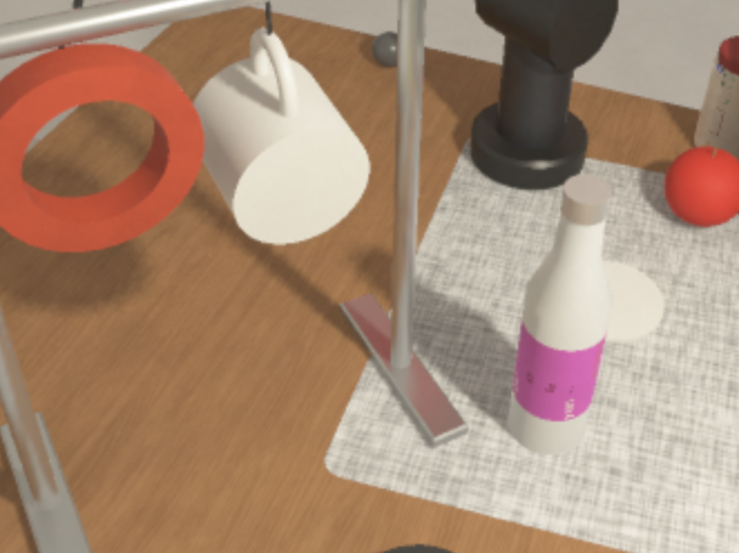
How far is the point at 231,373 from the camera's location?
2.780 ft

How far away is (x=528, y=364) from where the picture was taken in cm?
73.7

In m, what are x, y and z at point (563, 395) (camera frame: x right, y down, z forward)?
(0.137, 0.084, 0.739)

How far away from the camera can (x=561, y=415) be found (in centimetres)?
75.5

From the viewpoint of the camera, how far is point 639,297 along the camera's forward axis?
0.900 meters

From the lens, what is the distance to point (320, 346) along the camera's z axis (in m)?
0.867

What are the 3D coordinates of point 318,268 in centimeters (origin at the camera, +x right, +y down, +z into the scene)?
(-4.4, -0.7, 93.3)

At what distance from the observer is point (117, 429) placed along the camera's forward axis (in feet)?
2.656

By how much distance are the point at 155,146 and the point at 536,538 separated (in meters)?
0.373

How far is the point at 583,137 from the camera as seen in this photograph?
3.339 ft

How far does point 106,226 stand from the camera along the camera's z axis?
1.948ft

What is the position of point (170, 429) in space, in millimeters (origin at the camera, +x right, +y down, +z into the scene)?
(-146, 112, 809)

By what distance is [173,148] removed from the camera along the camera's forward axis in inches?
22.88
